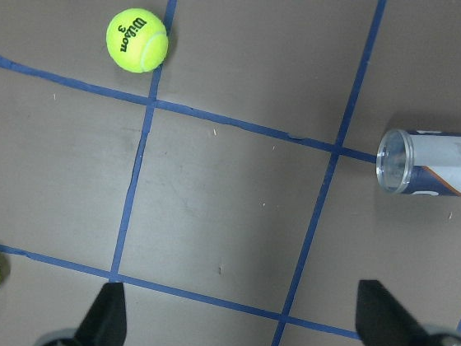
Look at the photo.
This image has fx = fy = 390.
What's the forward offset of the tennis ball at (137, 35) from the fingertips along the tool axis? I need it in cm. 27.2 centimetres
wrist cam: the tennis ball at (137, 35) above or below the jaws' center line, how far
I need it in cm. Up: 15.2 centimetres
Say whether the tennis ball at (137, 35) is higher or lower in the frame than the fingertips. Higher
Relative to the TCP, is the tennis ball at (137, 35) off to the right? No
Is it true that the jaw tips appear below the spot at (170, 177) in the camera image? Yes
